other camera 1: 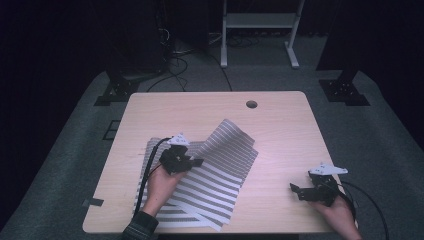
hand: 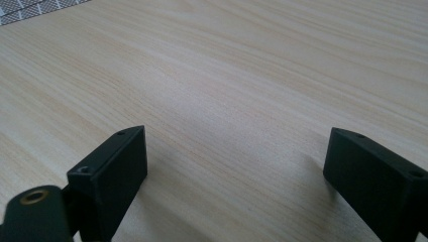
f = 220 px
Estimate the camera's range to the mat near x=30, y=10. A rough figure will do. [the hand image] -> 16 cm
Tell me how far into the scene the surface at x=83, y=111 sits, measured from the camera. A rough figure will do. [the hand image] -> 12 cm
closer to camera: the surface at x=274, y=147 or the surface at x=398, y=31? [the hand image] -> the surface at x=274, y=147
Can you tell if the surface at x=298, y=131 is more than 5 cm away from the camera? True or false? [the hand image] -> true
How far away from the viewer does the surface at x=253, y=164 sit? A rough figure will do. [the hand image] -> 11 cm
